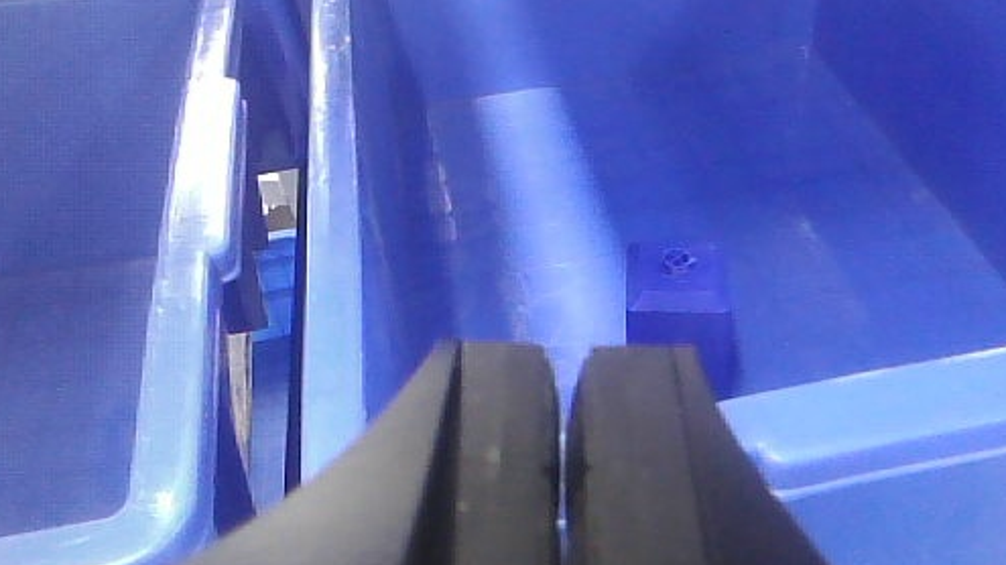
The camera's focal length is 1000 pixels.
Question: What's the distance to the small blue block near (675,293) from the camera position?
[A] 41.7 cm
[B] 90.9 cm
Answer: [A]

